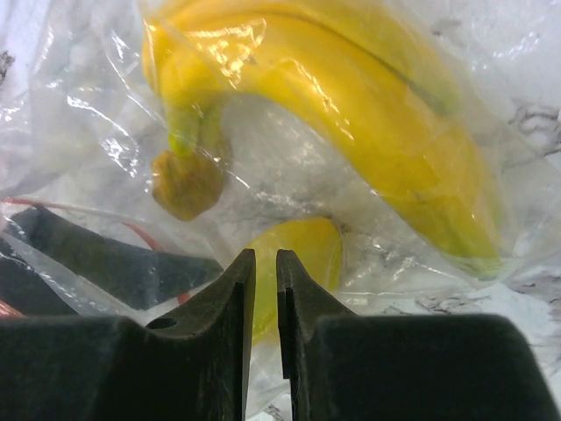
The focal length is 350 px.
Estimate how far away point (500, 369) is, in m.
0.031
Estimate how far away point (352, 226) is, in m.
0.196
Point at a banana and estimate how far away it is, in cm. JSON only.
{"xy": [417, 157], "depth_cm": 11.3}
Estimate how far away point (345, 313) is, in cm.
7.9
